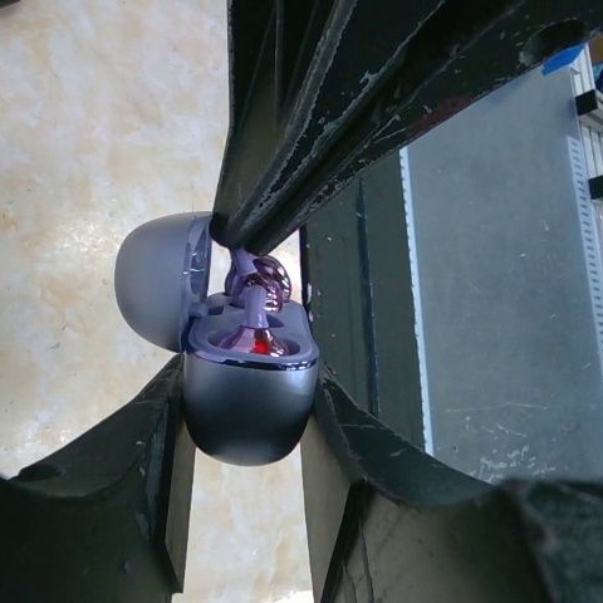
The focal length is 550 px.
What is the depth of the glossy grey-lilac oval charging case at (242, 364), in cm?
11.0
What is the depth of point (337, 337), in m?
0.41
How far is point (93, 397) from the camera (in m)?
0.30
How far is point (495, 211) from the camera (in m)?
0.58
